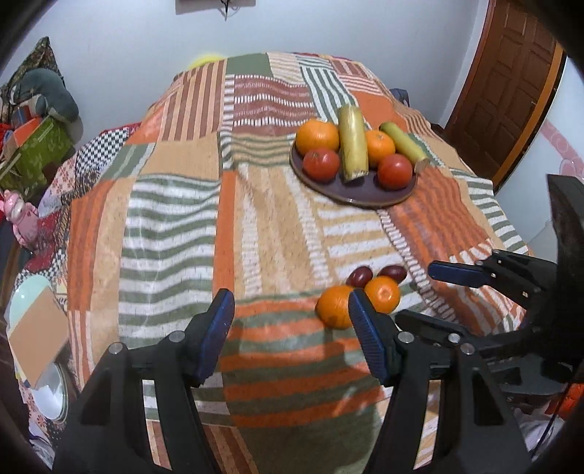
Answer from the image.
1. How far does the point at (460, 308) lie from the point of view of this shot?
16.6cm
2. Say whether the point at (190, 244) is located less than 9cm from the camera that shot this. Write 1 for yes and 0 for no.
0
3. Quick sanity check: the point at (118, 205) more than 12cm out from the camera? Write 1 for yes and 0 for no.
1
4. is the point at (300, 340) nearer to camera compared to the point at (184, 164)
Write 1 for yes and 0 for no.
1
